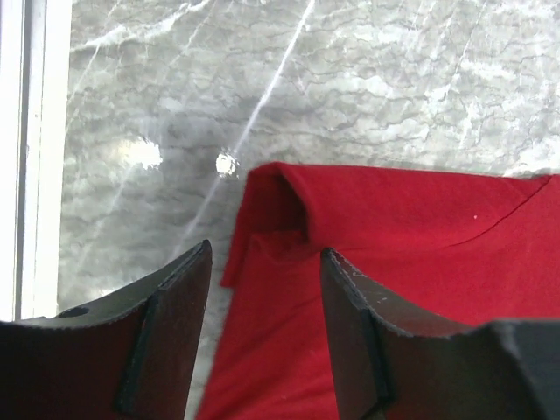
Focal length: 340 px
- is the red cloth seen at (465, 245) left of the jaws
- no
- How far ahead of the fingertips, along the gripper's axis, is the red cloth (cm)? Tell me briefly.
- Approximately 4.0 centimeters.
